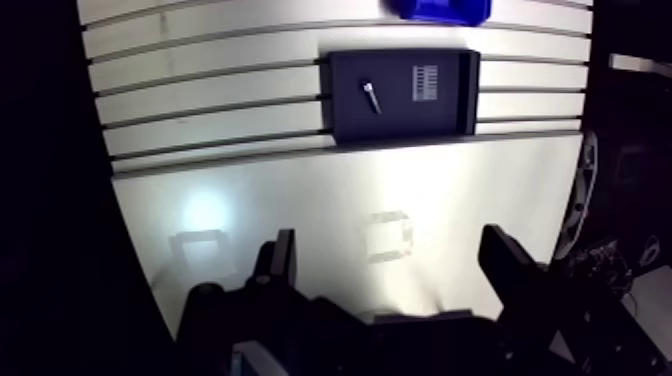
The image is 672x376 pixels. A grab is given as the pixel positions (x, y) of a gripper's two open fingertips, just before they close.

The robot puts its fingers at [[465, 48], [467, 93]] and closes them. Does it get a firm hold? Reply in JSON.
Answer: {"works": false, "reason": "finger_hits_object"}

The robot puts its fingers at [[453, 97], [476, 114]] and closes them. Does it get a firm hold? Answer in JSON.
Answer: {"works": true}

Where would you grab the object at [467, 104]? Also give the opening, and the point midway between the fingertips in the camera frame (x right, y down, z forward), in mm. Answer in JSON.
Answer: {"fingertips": [[448, 96], [482, 57]], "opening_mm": 79, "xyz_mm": [208, -166, 508]}

